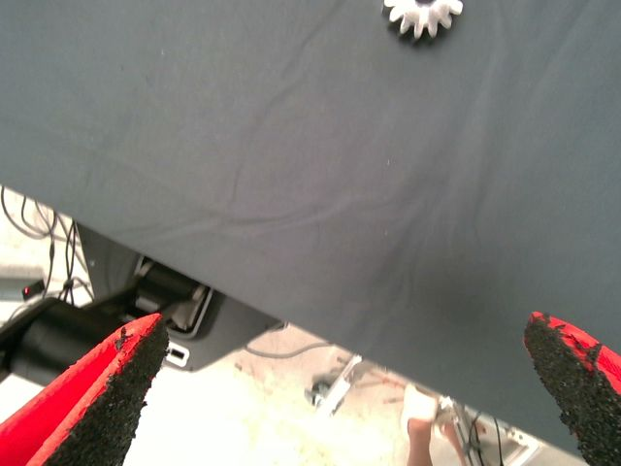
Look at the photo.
[request] Pixel (184, 401) is how far from the camera?
[reply] 1318 millimetres.
[request] If you measured from the camera, would pixel (148, 275) or pixel (238, 444) be closer?
[reply] Pixel (148, 275).
[request] Based on this photo, what's the distance between pixel (184, 401) and pixel (238, 444)?
[reply] 250 millimetres.
[request] Which is the closer of the two, pixel (506, 321) or pixel (332, 22)?
[reply] Pixel (332, 22).
